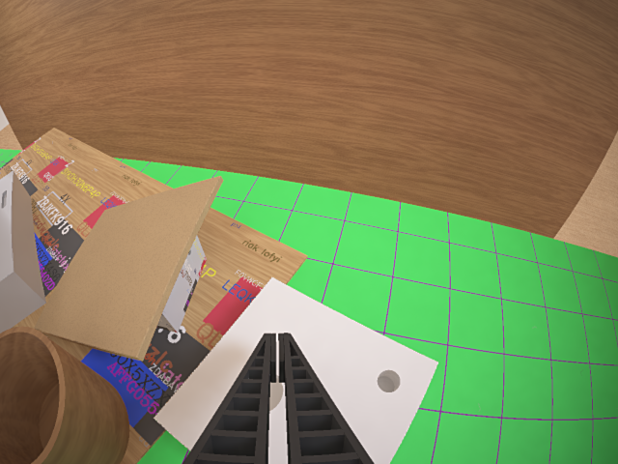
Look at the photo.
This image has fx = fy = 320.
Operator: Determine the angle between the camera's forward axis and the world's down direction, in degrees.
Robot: 41°
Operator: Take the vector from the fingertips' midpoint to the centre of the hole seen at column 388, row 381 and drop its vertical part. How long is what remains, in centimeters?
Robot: 5.9 cm
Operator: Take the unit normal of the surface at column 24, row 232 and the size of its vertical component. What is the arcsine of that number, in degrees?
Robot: 0°
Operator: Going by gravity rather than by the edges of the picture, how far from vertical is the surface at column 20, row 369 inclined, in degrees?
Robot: 1°
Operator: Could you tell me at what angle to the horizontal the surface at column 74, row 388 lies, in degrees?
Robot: 90°
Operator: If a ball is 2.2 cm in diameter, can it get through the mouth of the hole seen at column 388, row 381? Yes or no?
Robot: No
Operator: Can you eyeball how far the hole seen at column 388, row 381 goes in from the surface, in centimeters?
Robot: 1.3 cm
